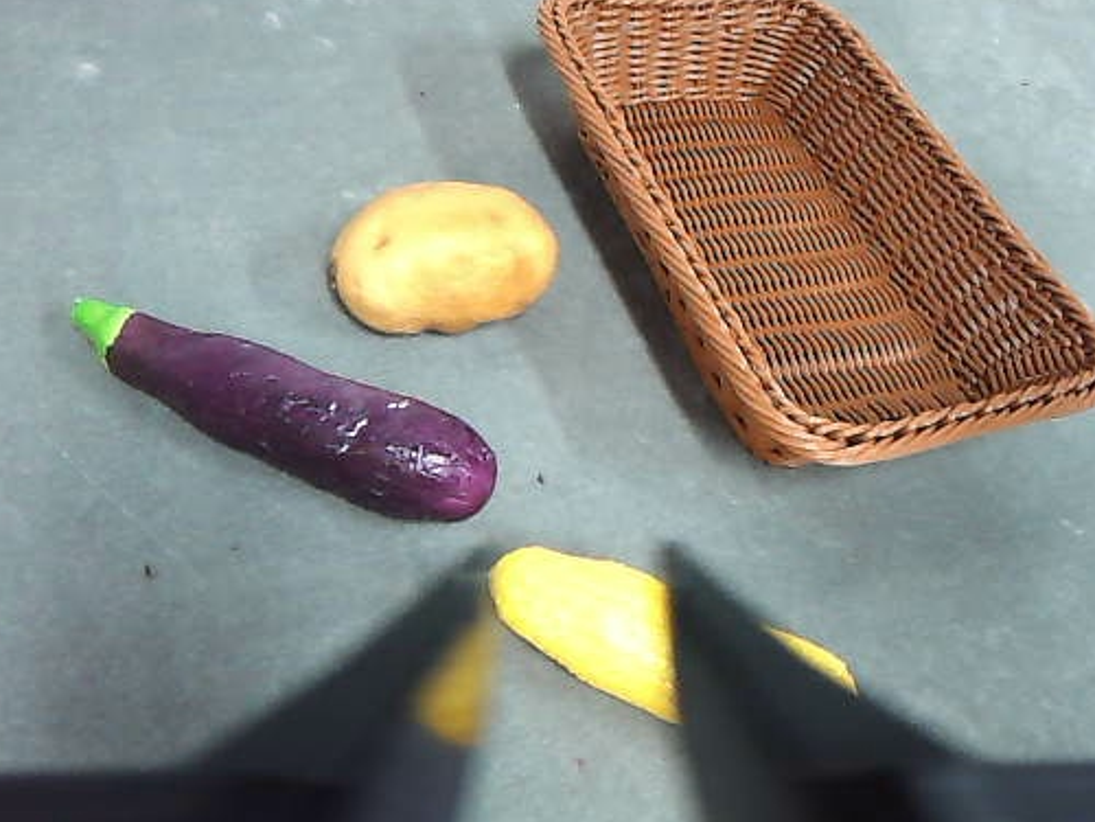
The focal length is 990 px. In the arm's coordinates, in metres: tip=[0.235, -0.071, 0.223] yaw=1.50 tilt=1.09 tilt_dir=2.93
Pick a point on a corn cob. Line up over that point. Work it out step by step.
Corn cob: pixel (594, 625)
Going straight down, the gripper lands: below the picture
Error right in the picture ~ 0.052 m
Error up in the picture ~ 0.086 m
Picture right, in the arm's axes = (cos(yaw), sin(yaw)) = (cos(1.50), sin(1.50)) = (0.071, 0.997)
Picture up, in the arm's axes = (-sin(yaw), cos(yaw)) = (-0.997, 0.071)
Move = error right * picture right + error up * picture up = 0.052 * (0.071, 0.997) + 0.086 * (-0.997, 0.071) = (-0.082, 0.058) m
Target = tip + move = (0.235, -0.071) + (-0.082, 0.058) = (0.153, -0.013) m
Distance to move = sqrt((-0.082)**2 + 0.058**2) = 0.100 m
Lined up before moving (within 0.02 m)? 0.100 >= 0.02, so no
